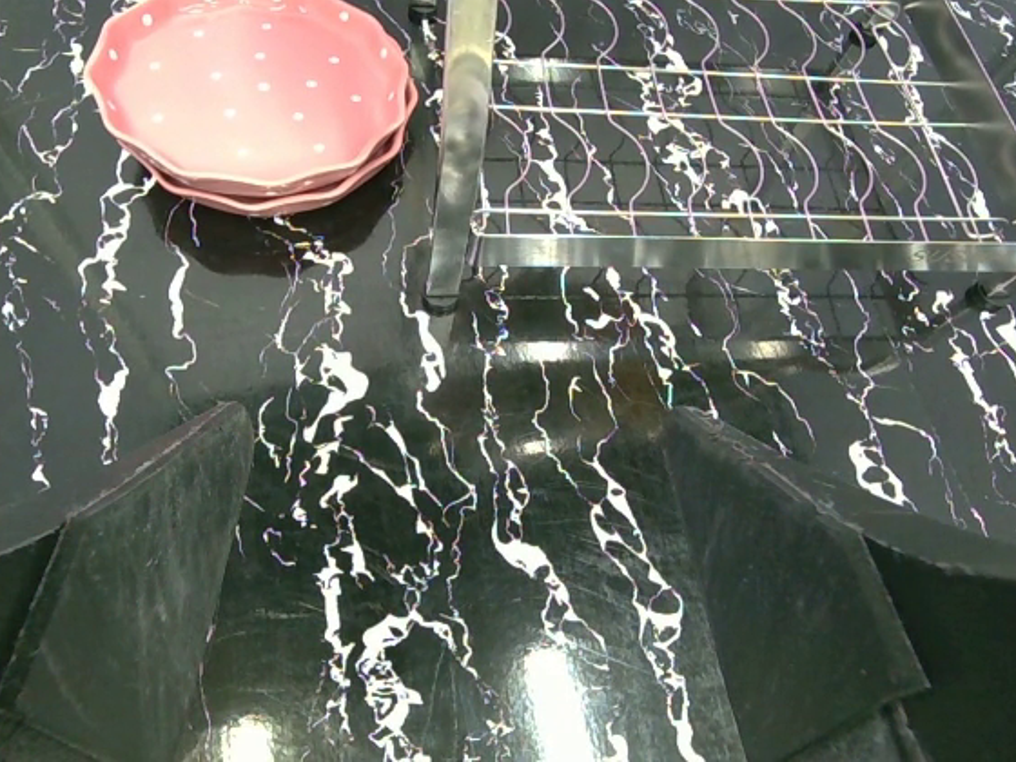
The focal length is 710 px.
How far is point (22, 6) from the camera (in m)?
0.51
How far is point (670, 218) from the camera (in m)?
0.48
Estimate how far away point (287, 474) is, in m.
0.38
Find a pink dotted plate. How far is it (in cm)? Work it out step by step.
Location: (254, 86)
Endpoints: (87, 85), (405, 85)
Apparent size = 405 - 87 = 318 px
Physical size ≈ 19.2 cm
Depth = focal length × physical size / apparent size = 710 × 19.2 / 318 = 42.9 cm
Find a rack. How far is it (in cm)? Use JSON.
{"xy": [773, 100], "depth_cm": 55.1}
